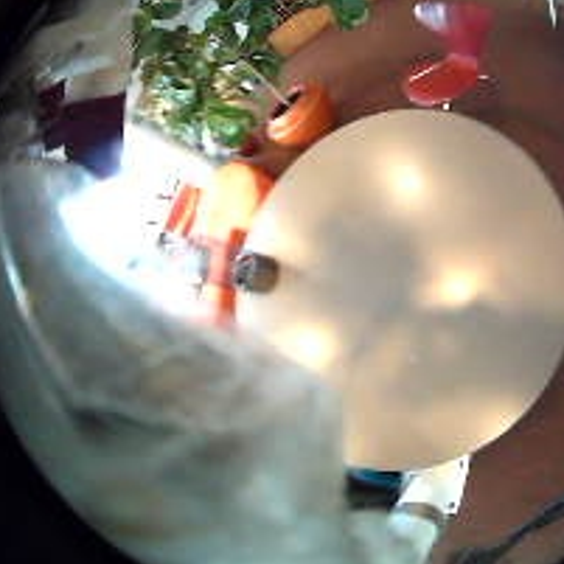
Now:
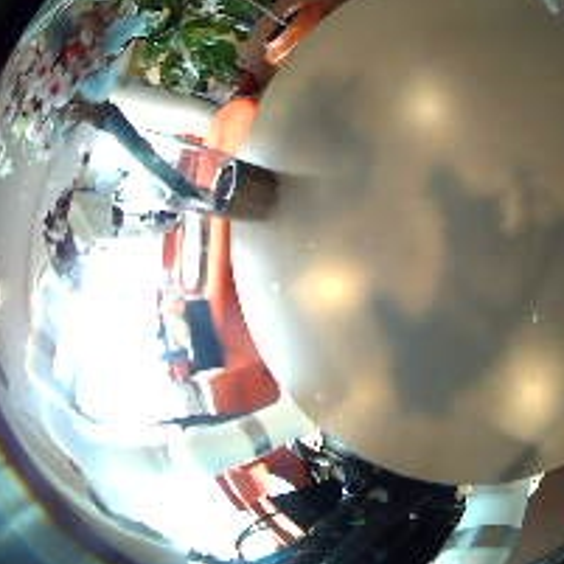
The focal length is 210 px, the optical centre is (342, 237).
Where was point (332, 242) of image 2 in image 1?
[313, 315]
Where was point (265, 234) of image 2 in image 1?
[267, 303]
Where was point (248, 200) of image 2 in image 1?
[257, 279]
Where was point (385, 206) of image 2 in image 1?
[344, 298]
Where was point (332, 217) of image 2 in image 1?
[314, 299]
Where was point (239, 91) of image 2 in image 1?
[240, 152]
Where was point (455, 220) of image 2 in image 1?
[377, 310]
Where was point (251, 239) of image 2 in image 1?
[255, 303]
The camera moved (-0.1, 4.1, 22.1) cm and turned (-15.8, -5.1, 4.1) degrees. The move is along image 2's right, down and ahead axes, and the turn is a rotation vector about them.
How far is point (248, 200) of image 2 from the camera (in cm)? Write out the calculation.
Same point in image 1: (257, 279)
Lens distortion: too large to triangulate
Depth by eye ≈ 35.0 cm
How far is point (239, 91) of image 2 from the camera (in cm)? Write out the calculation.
Same point in image 1: (240, 152)
Lens distortion: too large to triangulate
Depth by eye ≈ 216.4 cm
